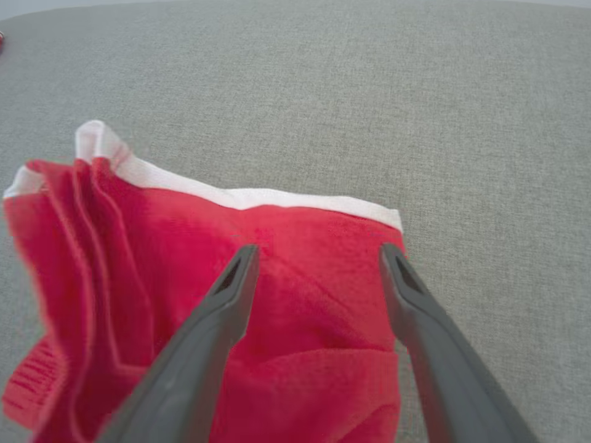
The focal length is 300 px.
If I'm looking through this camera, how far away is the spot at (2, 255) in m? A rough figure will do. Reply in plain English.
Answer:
0.21m from the camera.
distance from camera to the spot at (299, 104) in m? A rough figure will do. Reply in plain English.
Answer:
I'd say 0.21m.
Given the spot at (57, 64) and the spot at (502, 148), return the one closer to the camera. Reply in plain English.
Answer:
Looks like the spot at (502, 148).
